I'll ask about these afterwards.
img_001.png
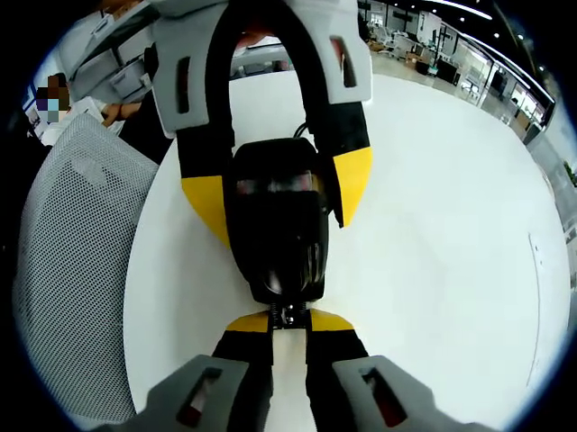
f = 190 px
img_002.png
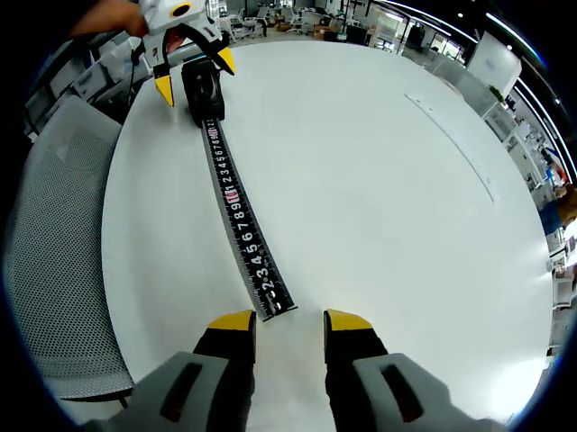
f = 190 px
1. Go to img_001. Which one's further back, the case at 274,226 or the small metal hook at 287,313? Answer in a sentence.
Of the case at 274,226 and the small metal hook at 287,313, the camera is farther from the small metal hook.
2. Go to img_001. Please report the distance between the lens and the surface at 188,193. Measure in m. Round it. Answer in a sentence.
Looking through the camera, the surface at 188,193 is about 0.08 m away.
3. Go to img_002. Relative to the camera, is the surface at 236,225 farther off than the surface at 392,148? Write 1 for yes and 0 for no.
0
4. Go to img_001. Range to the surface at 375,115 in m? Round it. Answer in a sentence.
The depth of the surface at 375,115 is 0.22 m.
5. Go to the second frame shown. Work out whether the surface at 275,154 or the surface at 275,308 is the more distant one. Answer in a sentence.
Between the surface at 275,154 and the surface at 275,308, the one lying at greater depth is the surface at 275,154.
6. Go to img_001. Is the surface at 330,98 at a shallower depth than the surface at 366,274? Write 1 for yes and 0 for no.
1
